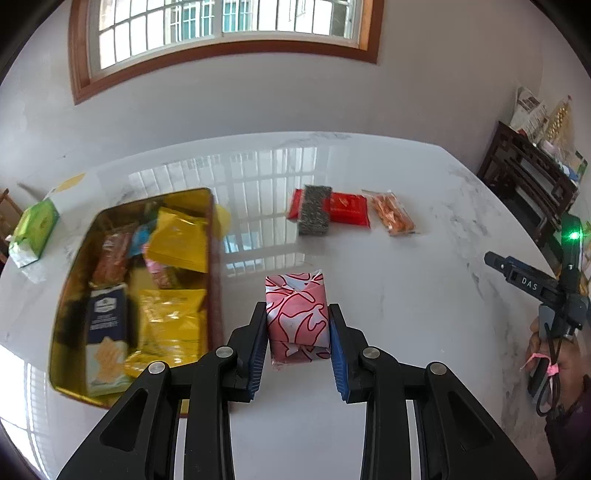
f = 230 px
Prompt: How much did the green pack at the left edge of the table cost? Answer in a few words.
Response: Can't tell from the photo.

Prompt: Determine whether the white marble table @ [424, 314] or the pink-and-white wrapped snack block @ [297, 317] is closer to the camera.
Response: The pink-and-white wrapped snack block

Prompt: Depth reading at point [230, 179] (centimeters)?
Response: 35.3 cm

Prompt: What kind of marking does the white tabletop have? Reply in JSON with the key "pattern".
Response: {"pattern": "grey marble-like veins"}

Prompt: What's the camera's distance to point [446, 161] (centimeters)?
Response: 50.4 cm

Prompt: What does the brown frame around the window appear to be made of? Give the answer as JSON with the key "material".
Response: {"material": "wood"}

